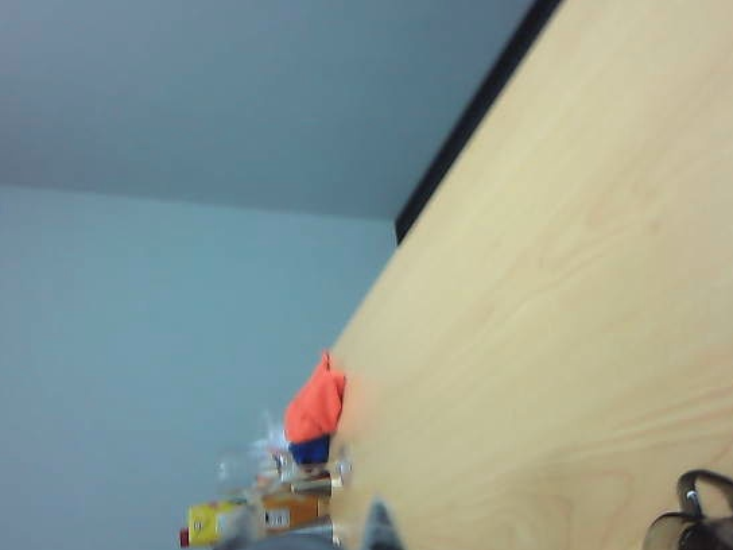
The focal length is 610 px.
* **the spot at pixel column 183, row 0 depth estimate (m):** 1.64
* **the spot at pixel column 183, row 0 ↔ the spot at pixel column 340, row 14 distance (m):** 0.43
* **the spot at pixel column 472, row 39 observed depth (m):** 1.90
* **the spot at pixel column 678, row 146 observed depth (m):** 0.38
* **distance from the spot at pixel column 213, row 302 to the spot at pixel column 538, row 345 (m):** 1.85
